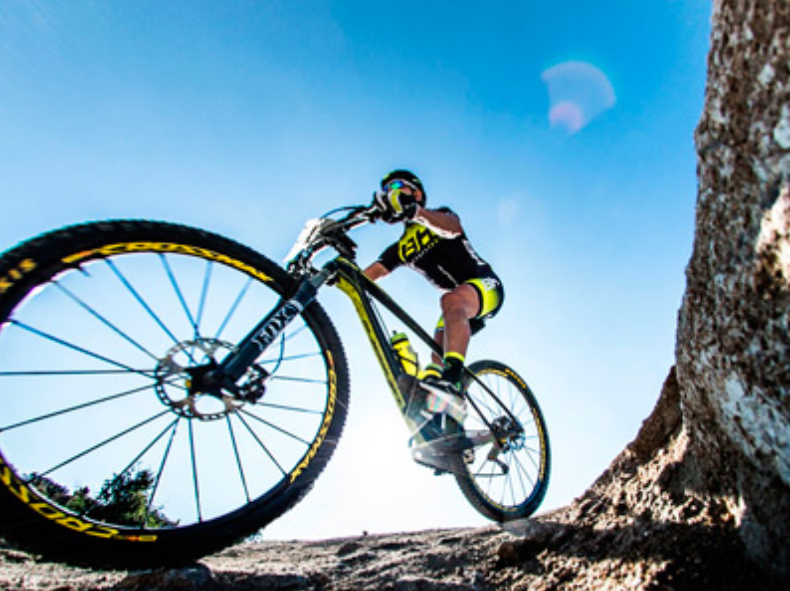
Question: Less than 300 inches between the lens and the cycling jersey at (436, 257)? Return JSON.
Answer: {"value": true}

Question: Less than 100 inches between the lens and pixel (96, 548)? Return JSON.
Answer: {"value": true}

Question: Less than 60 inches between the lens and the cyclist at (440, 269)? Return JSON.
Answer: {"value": false}

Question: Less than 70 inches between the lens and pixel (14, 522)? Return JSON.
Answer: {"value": true}

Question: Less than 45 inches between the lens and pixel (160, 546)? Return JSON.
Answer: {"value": false}

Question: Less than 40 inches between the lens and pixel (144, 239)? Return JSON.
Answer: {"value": false}

